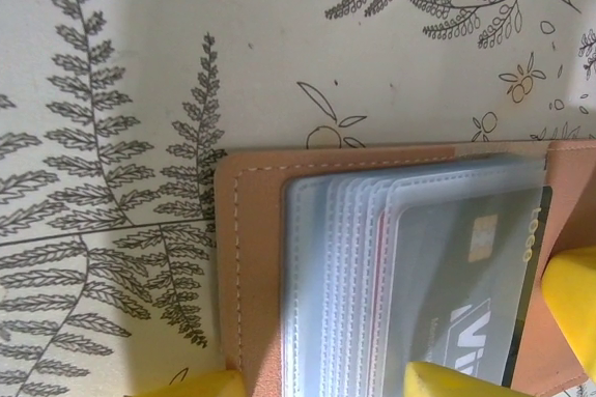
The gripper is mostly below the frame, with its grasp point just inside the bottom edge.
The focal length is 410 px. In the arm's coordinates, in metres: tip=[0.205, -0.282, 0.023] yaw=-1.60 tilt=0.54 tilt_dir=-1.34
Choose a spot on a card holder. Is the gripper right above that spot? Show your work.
Card holder: at (258, 298)
Where the gripper would land: (320, 384)
Gap right in the picture: about -0.012 m
Gap up in the picture: about 0.023 m
Picture right, in the arm's axes = (cos(yaw), sin(yaw)) = (cos(-1.60), sin(-1.60)) = (-0.029, -1.000)
Picture up, in the arm's axes = (-sin(yaw), cos(yaw)) = (1.000, -0.029)
Move = gap right * picture right + gap up * picture up = -0.012 * (-0.029, -1.000) + 0.023 * (1.000, -0.029) = (0.023, 0.011) m
New position = tip + move = (0.205, -0.282) + (0.023, 0.011) = (0.228, -0.271) m
Length of the move = sqrt(0.023^2 + 0.011^2) = 0.025 m
Lined up (within 0.02 m)? 0.025 >= 0.02, so no
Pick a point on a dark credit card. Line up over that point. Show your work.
Dark credit card: at (466, 288)
Where the gripper would land: (320, 384)
Gap right in the picture: about 0.036 m
Gap up in the picture: about 0.018 m
Picture right, in the arm's axes = (cos(yaw), sin(yaw)) = (cos(-1.60), sin(-1.60)) = (-0.029, -1.000)
Picture up, in the arm's axes = (-sin(yaw), cos(yaw)) = (1.000, -0.029)
Move = gap right * picture right + gap up * picture up = 0.036 * (-0.029, -1.000) + 0.018 * (1.000, -0.029) = (0.017, -0.037) m
New position = tip + move = (0.205, -0.282) + (0.017, -0.037) = (0.222, -0.319) m
Length of the move = sqrt(0.017^2 + (-0.037)^2) = 0.041 m
Lined up before the move (within 0.02 m)? 0.041 >= 0.02, so no
